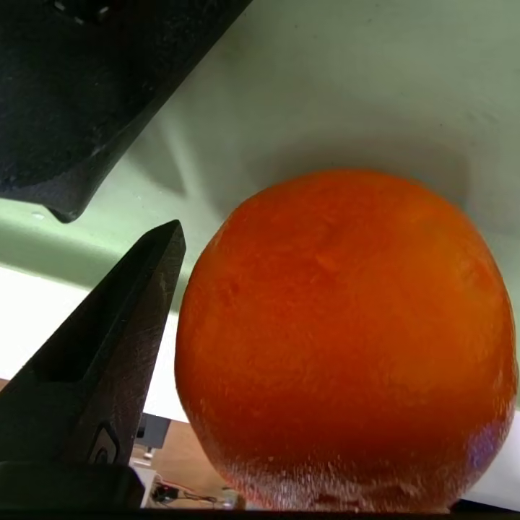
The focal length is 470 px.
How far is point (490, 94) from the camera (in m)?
0.098
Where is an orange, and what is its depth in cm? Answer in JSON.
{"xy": [348, 362], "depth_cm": 7.5}
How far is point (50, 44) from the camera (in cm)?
6.5
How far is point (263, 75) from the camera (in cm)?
10.0
